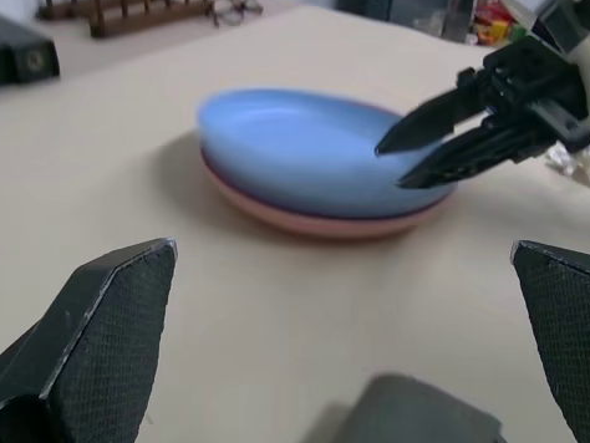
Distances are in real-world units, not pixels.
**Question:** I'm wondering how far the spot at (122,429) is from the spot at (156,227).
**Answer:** about 24.7 centimeters

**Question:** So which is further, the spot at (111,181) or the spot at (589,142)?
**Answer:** the spot at (111,181)

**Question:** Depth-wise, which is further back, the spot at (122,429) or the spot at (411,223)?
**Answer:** the spot at (411,223)

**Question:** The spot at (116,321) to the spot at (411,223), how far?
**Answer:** about 25.8 centimeters

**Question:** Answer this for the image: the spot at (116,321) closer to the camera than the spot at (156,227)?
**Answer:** yes

